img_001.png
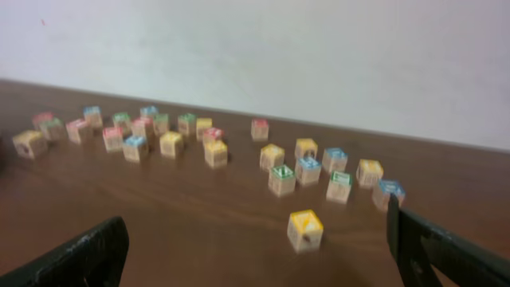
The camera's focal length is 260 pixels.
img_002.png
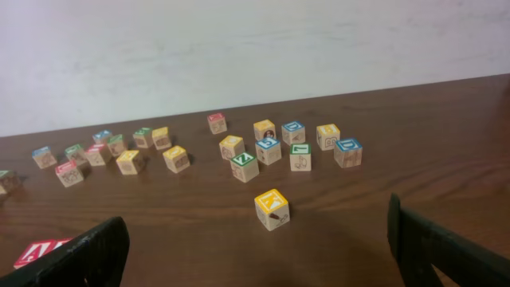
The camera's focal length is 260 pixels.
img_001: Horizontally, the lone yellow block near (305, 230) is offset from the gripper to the right.
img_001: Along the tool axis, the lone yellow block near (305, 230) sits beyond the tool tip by 154 millimeters.
